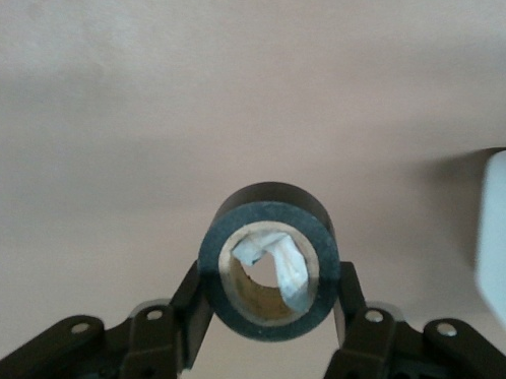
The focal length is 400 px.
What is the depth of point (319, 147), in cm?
33.9
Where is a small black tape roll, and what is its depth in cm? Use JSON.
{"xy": [252, 308], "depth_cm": 14.6}
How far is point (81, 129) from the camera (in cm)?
33.5
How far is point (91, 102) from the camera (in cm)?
32.9
